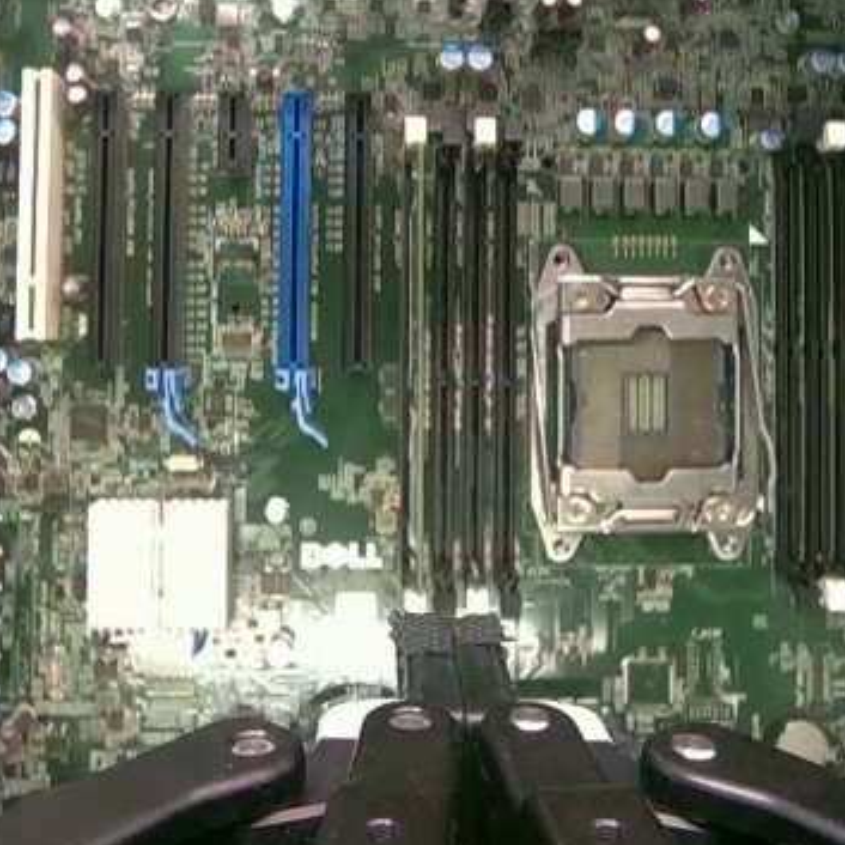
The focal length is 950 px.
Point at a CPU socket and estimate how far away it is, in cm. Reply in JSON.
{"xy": [647, 420], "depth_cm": 31.0}
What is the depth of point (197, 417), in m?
0.31
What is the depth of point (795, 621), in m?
0.31
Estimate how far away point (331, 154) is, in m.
0.31
